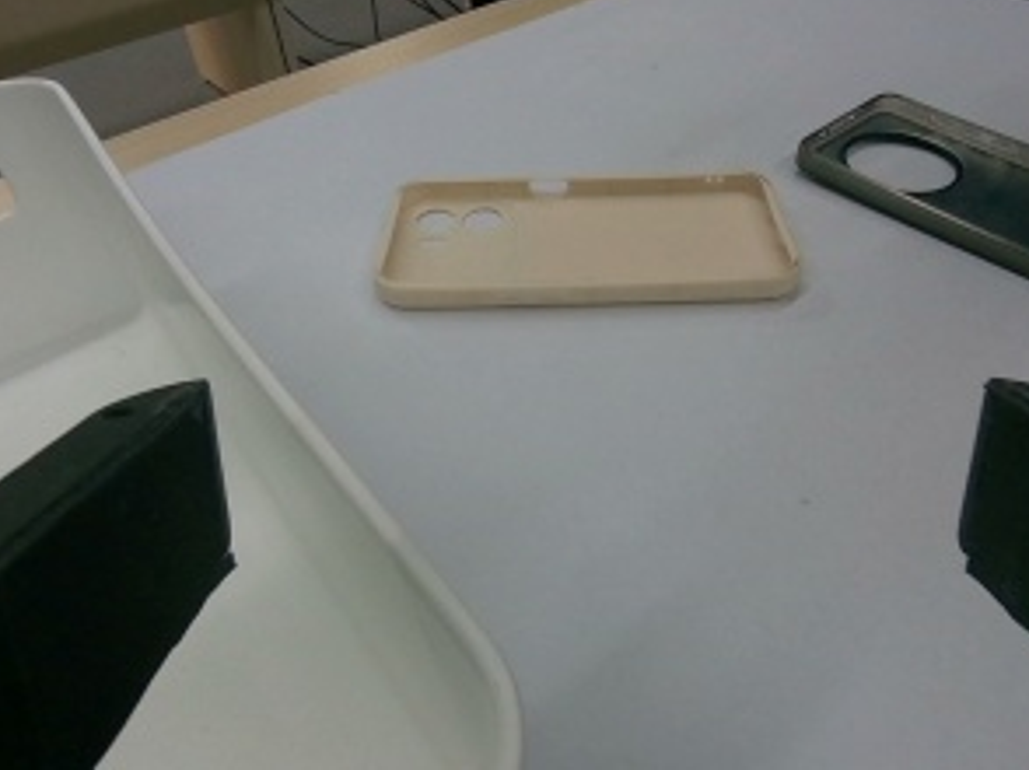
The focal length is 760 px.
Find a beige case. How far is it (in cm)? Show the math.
Pixel: (589, 239)
Edges: (381, 245), (787, 235)
Apparent size = √((787 − 381)² + (245 − 235)²) = 406 px
Actual size ≈ 17.1 cm
Distance = focal length × actual size ÷ apparent size = 760 × 17.1 ÷ 406 = 32.0 cm
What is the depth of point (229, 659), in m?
0.20
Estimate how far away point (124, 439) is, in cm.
7.4
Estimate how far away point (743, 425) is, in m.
0.25
